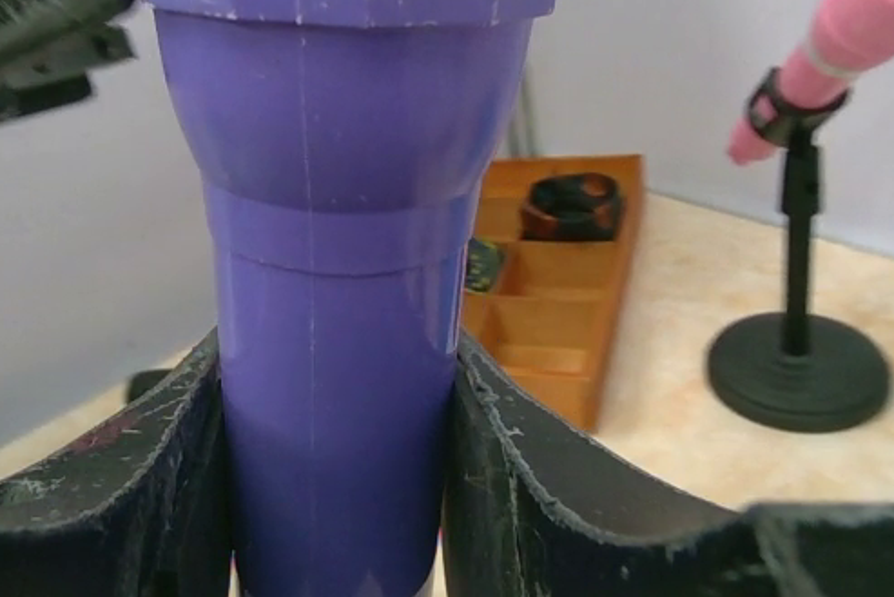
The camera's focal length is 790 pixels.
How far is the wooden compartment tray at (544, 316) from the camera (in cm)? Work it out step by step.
True span ≈ 10.4 cm
Edge pixels: (499, 270), (625, 296)
Span in pixels = √((625 − 499)² + (296 − 270)²) = 129 px
Depth = focal length × true span ÷ span in pixels = 790 × 10.4 ÷ 129 = 63.7 cm
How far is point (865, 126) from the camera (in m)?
0.633
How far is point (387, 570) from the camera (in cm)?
11.2
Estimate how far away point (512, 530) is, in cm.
7.3
